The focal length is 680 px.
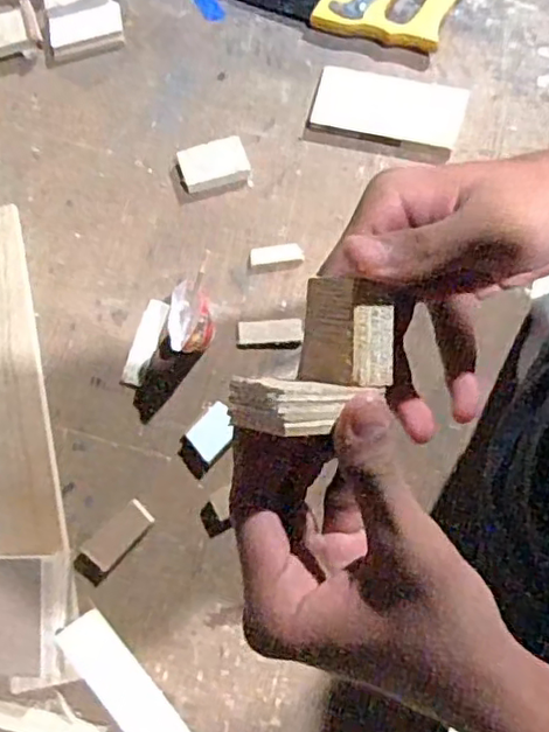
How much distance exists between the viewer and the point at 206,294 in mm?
691

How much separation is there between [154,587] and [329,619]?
1.400 feet

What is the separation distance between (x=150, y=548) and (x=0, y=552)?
14.2cm

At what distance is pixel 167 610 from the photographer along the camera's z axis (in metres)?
0.639

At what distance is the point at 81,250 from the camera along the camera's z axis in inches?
27.85

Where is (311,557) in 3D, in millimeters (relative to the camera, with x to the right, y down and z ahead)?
(15, 82, 294)

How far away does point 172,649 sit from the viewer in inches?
24.83

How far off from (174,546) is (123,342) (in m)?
0.210

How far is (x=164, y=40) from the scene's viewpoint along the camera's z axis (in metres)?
0.754

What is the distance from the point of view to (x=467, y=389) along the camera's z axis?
295mm

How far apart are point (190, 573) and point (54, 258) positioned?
353mm

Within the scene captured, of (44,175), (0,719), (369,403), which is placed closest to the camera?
(369,403)

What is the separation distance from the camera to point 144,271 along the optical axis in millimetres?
699

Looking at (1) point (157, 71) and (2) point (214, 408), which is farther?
(1) point (157, 71)

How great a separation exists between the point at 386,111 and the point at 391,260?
53.2cm

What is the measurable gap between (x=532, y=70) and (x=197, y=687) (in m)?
0.701

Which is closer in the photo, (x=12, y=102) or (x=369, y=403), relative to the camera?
(x=369, y=403)

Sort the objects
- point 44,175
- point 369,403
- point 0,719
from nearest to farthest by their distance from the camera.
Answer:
point 369,403 → point 0,719 → point 44,175

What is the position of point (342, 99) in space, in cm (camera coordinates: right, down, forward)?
(7.1, -28.1, 72.3)

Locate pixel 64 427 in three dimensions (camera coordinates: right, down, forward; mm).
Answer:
(-210, 62, 664)

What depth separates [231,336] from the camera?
683 mm

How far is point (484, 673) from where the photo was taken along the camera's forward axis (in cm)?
24.5
